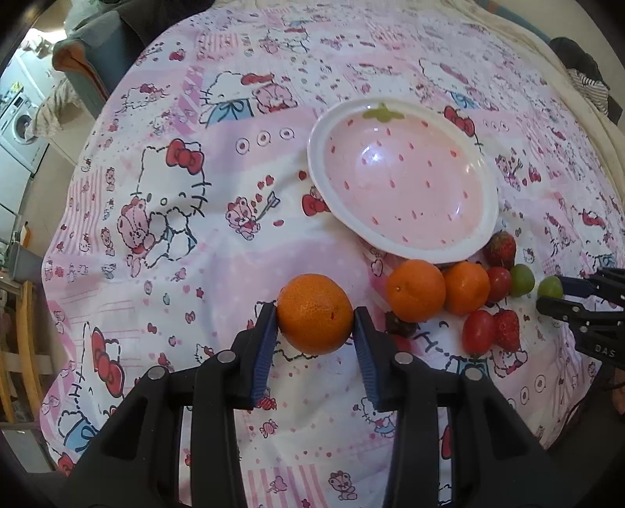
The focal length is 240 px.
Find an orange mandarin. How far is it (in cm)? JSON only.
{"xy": [313, 324], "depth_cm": 10.4}
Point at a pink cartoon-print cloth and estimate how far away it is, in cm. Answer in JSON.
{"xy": [188, 219], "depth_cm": 19.2}
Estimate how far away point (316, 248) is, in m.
0.179
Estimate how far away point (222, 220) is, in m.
0.199
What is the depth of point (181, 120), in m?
0.205
